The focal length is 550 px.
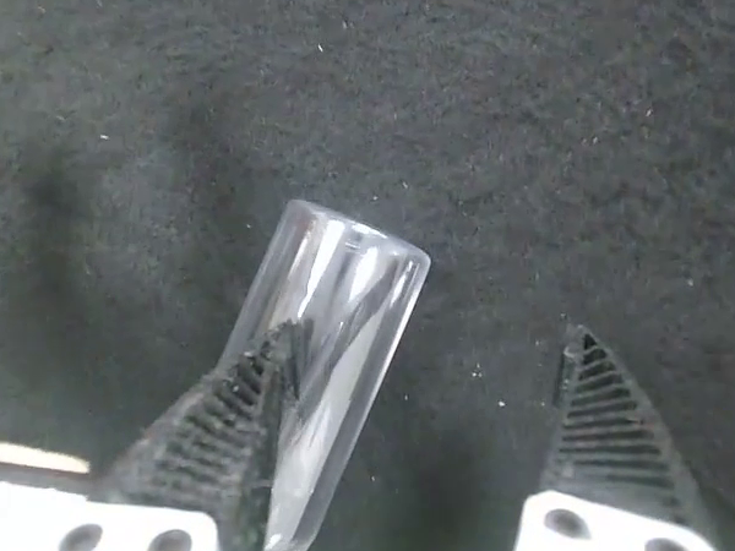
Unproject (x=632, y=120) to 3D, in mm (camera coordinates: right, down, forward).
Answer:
(77, -45, 164)

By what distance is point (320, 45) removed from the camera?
16.5 cm

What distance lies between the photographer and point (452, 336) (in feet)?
0.539

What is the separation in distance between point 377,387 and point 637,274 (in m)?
0.082

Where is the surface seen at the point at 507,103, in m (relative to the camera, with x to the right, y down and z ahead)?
(0.041, -0.051, 0.164)

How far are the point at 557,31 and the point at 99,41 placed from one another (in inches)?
5.36

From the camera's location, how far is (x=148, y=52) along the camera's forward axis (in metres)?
0.164

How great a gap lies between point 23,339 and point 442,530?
0.137 m

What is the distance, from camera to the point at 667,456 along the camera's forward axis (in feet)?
0.281

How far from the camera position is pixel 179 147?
164mm

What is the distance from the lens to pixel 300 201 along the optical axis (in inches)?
6.44

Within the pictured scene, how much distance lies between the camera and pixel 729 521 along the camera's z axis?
0.537 feet

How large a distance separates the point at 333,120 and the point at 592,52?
0.078 meters

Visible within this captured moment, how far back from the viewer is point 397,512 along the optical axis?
164 mm

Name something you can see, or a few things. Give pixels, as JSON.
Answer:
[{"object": "clear plastic bottle", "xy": [337, 303]}]
